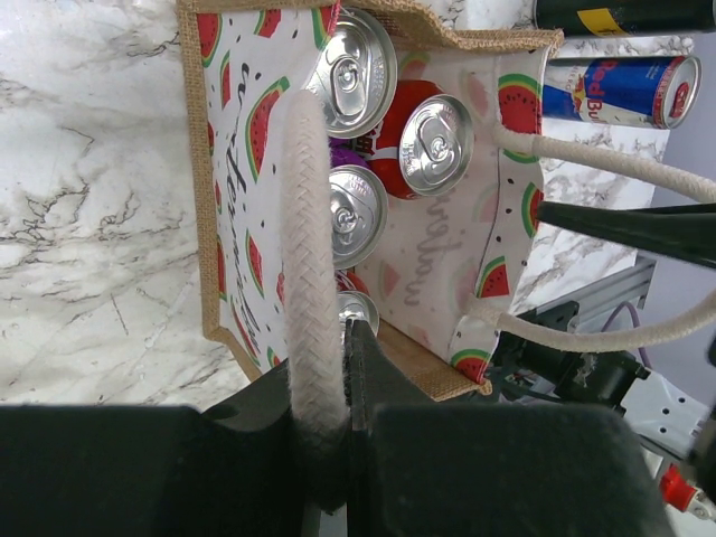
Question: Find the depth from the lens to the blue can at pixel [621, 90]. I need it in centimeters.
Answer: The camera is 33.6 centimeters from the blue can at pixel [621, 90].

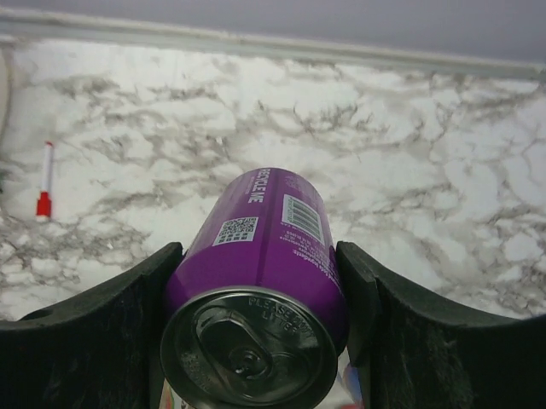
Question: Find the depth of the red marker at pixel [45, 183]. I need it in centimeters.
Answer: The camera is 44.6 centimeters from the red marker at pixel [45, 183].

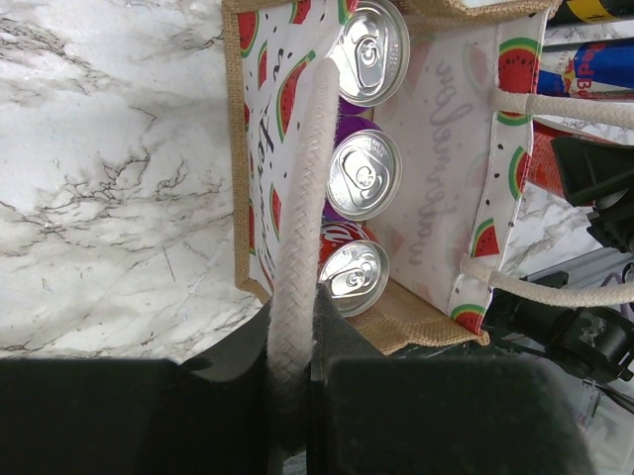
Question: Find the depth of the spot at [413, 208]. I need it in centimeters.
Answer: The camera is 32.5 centimeters from the spot at [413, 208].

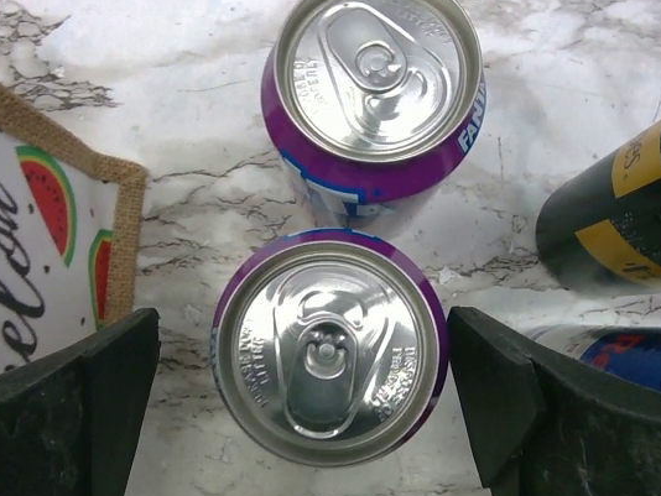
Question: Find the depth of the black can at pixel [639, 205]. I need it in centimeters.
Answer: The camera is 14.4 centimeters from the black can at pixel [639, 205].

